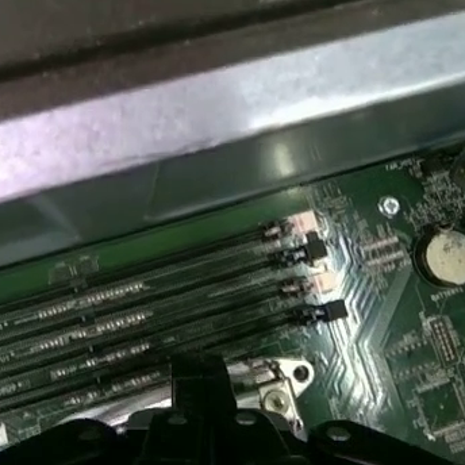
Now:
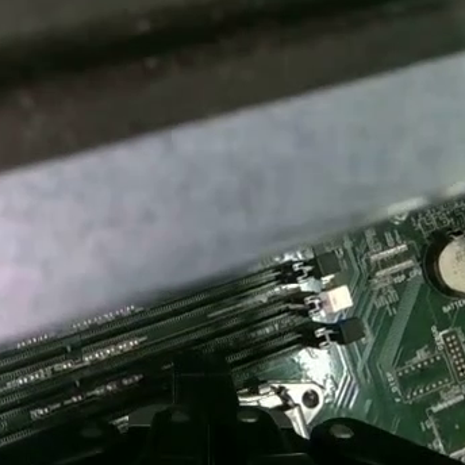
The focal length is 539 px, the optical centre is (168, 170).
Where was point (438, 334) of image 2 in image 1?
[426, 320]
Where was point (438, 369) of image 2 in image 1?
[425, 353]
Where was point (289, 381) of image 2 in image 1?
[282, 357]
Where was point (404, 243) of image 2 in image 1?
[395, 236]
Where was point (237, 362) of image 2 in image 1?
[232, 338]
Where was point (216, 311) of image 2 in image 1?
[216, 292]
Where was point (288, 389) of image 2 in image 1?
[280, 364]
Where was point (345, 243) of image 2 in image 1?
[337, 233]
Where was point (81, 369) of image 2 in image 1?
[95, 338]
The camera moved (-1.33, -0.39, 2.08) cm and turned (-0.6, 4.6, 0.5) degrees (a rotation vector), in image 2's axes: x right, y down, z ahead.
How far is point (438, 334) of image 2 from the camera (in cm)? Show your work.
Same point in image 1: (426, 320)
Lens distortion: small
Corrected for the turn = (426, 320) rotated by (0.6, -4.6, -0.5) degrees = (375, 307)
Shift in x = 375 - 438 = -63 px
Pixels from centre = 375 - 168 = 207 px
Depth = (focal length × move right - pixels from centre × move ahead) / shift = (539 × (-1.33) - 207 × 2.08) / (-63) = (-716.87 - 430.56) / (-63) = -1147.43 / (-63) = 18.2 cm
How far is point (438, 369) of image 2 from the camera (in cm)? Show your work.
Same point in image 1: (425, 353)
Lens distortion: small
Corrected for the turn = (425, 353) rotated by (0.6, -4.6, -0.5) degrees = (374, 339)
Shift in x = 374 - 438 = -64 px
Pixels from centre = 374 - 168 = 206 px
Depth = (focal length × move right - pixels from centre × move ahead) / shift = (539 × (-1.33) - 206 × 2.08) / (-64) = (-716.87 - 428.48) / (-64) = -1145.35 / (-64) = 17.9 cm
